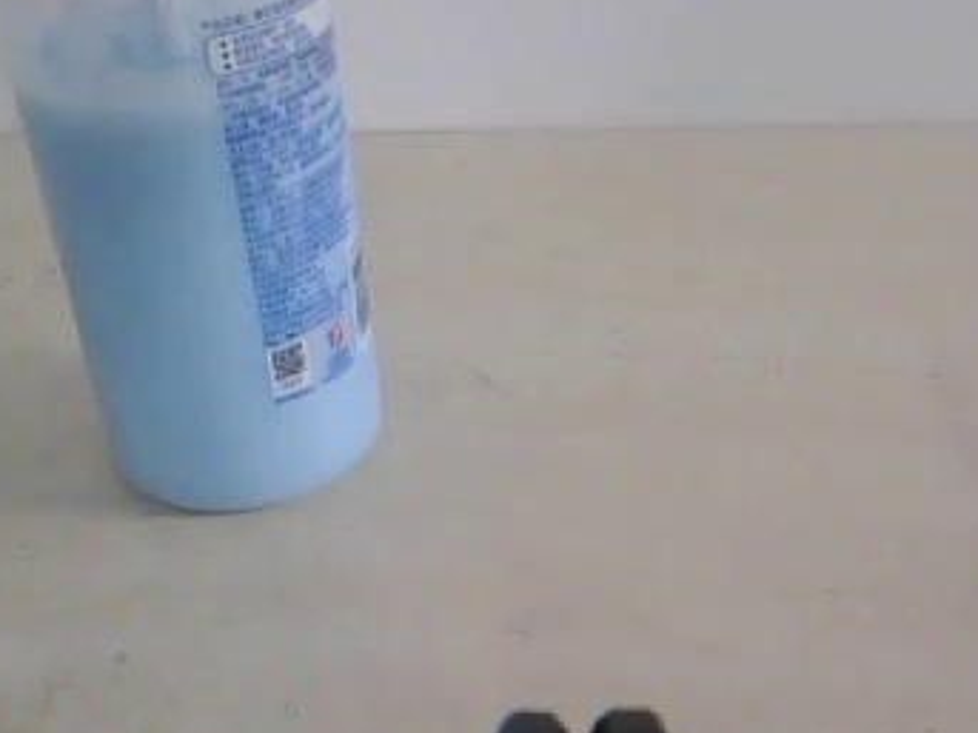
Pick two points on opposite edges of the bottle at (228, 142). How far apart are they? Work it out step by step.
Real size ≈ 8.2 cm
Edge pixels: (40, 185), (346, 116)
Size in pixels = √((346 − 40)² + (185 − 116)²) = 314 px
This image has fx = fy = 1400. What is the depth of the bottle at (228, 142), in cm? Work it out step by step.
Depth = focal length × real size ÷ size in pixels = 1400 × 8.2 ÷ 314 = 36.6 cm
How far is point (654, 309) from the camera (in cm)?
52.1
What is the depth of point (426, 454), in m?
0.448
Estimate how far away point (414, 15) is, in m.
0.623
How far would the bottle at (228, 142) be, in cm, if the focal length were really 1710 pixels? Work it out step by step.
Depth = focal length × real size ÷ size in pixels = 1710 × 8.2 ÷ 314 = 44.7 cm
